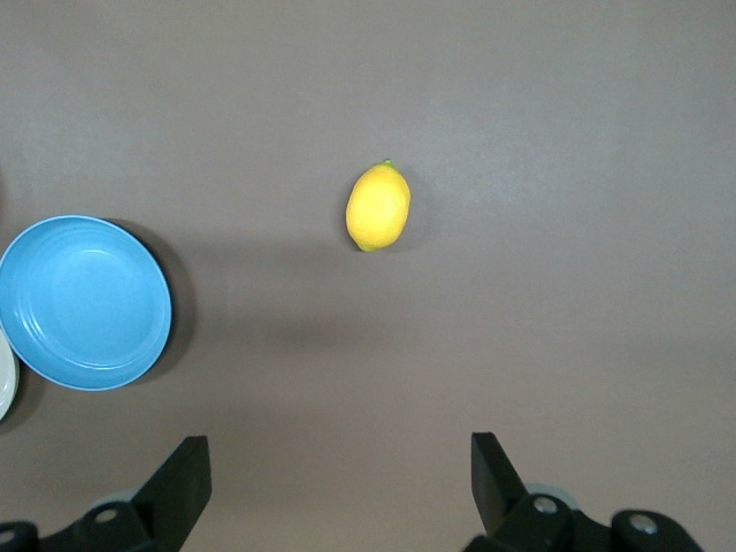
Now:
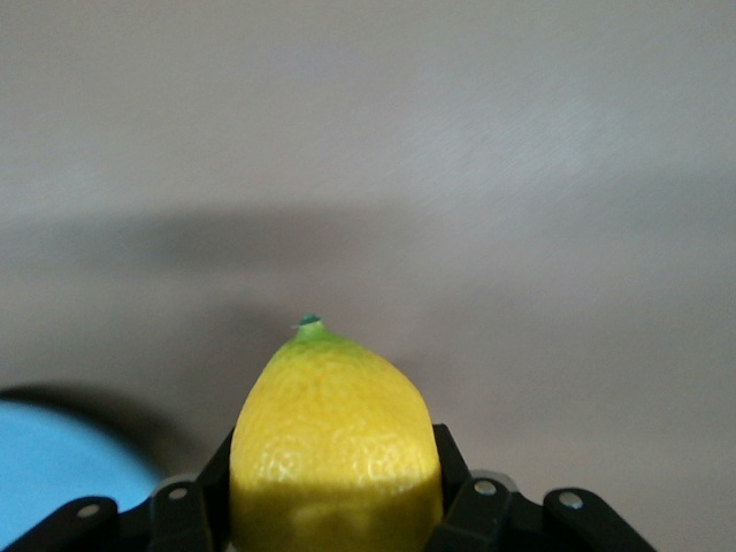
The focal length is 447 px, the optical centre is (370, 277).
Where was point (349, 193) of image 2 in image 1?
[267, 144]
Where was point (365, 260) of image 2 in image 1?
[272, 177]
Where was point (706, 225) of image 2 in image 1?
[439, 179]
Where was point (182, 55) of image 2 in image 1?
[199, 73]
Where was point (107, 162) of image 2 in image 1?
[160, 118]
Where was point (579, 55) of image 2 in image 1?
[379, 91]
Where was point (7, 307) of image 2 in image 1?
[105, 180]
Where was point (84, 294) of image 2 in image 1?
[141, 179]
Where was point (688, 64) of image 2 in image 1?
[430, 101]
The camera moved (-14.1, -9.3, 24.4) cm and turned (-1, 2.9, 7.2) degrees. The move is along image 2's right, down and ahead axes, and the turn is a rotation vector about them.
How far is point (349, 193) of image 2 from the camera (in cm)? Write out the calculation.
Match in image 1: (267, 144)
Lens distortion: small
Without the rotation = (267, 144) rotated by (1, -2.9, -7.2) degrees = (226, 149)
Disparity in x = 226 - 349 = -123 px
Pixels from centre = 226 - 370 = -144 px
Depth = (focal length * move right - pixels from centre * move ahead) / disparity = (447 * (-14.1) - (-144) * 24.4) / (-123) = (-6302.7 - (-3513.6)) / (-123) = -2789.1 / (-123) = 22.7 cm
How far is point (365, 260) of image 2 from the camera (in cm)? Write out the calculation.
Match in image 1: (272, 177)
Lens distortion: small
Without the rotation = (272, 177) rotated by (1, -2.9, -7.2) degrees = (235, 182)
Disparity in x = 235 - 365 = -130 px
Pixels from centre = 235 - 370 = -135 px
Depth = (focal length * move right - pixels from centre * move ahead) / disparity = (447 * (-14.1) - (-135) * 24.4) / (-130) = (-6302.7 - (-3294)) / (-130) = -3008.7 / (-130) = 23.1 cm
